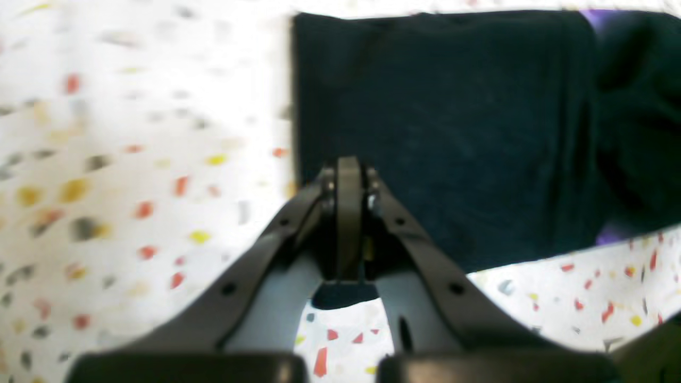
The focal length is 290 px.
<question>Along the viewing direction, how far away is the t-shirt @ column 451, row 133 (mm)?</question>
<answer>201 millimeters</answer>
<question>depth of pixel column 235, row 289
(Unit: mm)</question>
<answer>66 millimeters</answer>
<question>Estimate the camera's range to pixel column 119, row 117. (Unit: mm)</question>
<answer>166 millimeters</answer>
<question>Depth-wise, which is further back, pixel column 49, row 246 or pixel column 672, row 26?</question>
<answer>pixel column 672, row 26</answer>
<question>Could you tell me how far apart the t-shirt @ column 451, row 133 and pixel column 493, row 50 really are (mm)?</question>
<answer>66 millimeters</answer>
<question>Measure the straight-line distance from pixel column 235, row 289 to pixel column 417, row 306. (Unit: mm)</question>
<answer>43 millimeters</answer>
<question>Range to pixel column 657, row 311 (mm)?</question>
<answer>259 millimeters</answer>
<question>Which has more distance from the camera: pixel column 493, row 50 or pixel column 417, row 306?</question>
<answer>pixel column 493, row 50</answer>
